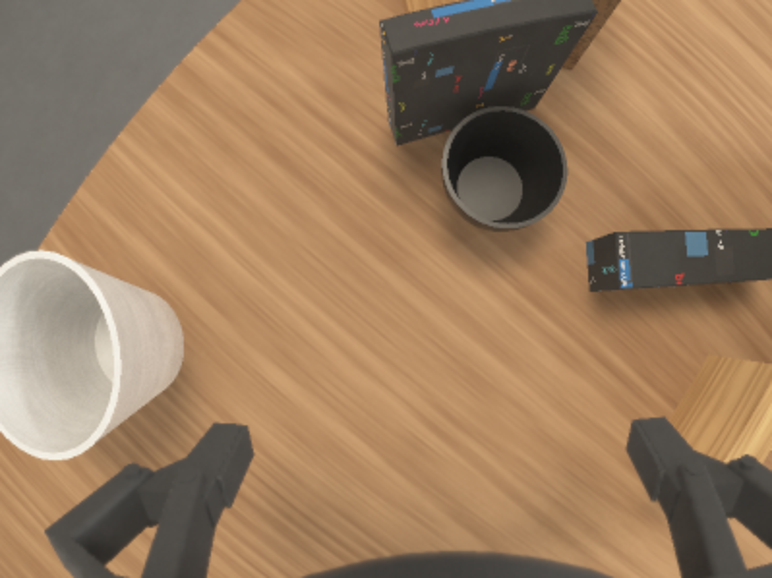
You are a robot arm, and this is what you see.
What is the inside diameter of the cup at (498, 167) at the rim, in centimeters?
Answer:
5.1
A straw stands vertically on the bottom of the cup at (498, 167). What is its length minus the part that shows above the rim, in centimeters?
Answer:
4.5
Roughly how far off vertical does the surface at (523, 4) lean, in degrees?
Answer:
90
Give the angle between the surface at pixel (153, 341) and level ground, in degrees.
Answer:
82
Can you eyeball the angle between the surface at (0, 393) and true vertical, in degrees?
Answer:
8
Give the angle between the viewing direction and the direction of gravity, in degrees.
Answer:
3
